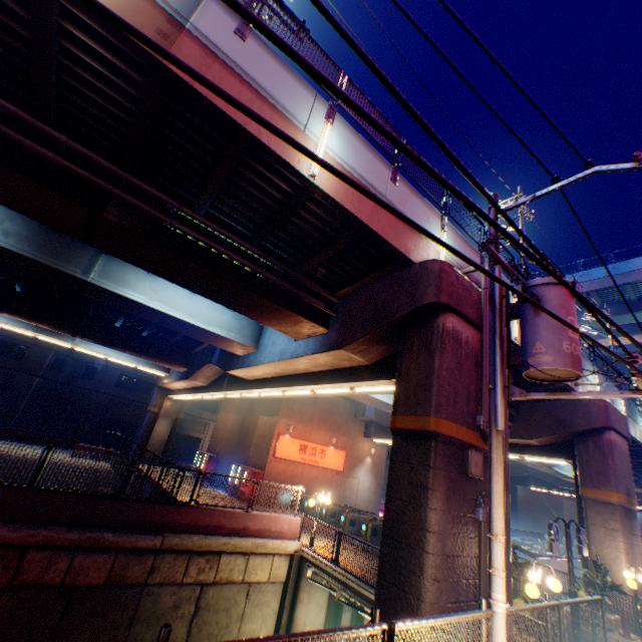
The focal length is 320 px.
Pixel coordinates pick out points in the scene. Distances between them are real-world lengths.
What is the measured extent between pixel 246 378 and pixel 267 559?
870 cm

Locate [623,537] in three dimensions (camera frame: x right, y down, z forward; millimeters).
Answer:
(13183, 9423, 13992)

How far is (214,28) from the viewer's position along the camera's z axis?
6.42 metres

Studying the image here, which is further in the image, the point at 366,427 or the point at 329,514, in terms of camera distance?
the point at 366,427

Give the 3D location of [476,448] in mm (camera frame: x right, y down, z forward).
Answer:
(3910, 3206, 8047)

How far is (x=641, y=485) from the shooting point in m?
33.8

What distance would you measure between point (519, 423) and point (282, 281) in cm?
1640

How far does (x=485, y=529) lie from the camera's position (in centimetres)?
708

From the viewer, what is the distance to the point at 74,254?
11.7 m

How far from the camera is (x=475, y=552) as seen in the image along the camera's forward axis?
7246 millimetres

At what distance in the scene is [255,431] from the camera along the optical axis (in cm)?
2575

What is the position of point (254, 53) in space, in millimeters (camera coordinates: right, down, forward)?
(-1447, -5800, 6965)

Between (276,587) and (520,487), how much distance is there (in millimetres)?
54526

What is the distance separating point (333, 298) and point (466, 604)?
8547 mm

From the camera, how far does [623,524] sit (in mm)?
14234

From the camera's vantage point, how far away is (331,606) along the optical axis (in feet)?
46.6

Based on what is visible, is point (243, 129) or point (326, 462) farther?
point (326, 462)

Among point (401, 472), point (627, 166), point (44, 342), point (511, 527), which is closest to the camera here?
point (627, 166)

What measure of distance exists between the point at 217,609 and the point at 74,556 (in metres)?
5.47

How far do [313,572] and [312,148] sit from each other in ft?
52.1

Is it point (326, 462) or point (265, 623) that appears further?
point (326, 462)

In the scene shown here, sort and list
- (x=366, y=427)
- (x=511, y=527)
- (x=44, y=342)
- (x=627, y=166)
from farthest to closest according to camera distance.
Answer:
(x=511, y=527)
(x=44, y=342)
(x=366, y=427)
(x=627, y=166)

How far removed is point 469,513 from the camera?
291 inches
